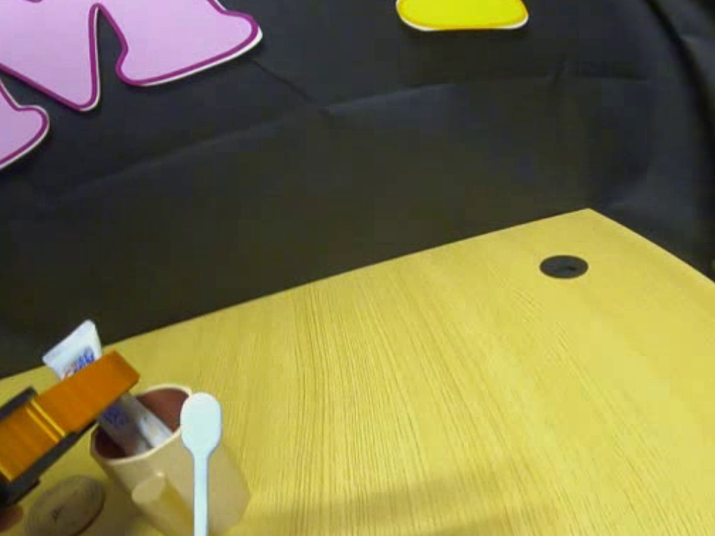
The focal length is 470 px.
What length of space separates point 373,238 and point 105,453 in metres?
0.398

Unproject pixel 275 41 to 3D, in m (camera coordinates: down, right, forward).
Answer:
(-0.258, -0.055, 0.401)

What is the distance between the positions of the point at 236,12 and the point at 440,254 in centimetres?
36.7

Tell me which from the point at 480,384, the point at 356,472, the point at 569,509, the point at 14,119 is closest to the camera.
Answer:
the point at 569,509

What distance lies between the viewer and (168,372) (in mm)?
454

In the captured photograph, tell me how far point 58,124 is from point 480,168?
17.96 inches

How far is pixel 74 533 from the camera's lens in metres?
0.245

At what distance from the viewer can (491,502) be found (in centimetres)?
22.2

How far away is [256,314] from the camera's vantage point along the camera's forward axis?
1.723 feet

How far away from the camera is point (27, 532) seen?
0.810ft

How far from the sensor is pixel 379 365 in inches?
14.80

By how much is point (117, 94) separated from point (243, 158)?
15.0cm

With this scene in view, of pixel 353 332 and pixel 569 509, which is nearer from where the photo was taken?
pixel 569 509

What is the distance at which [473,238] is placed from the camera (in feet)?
1.824

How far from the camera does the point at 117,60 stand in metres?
0.368

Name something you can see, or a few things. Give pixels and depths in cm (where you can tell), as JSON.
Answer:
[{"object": "coaster", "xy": [67, 512], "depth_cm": 26.9}, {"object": "toothpaste tube", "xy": [74, 350]}, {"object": "desk", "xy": [532, 457], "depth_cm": 24.6}, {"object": "slim white toothbrush", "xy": [200, 471]}]

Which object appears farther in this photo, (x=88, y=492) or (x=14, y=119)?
(x=14, y=119)

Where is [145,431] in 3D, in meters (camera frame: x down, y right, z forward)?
(0.101, -0.113, 0.214)
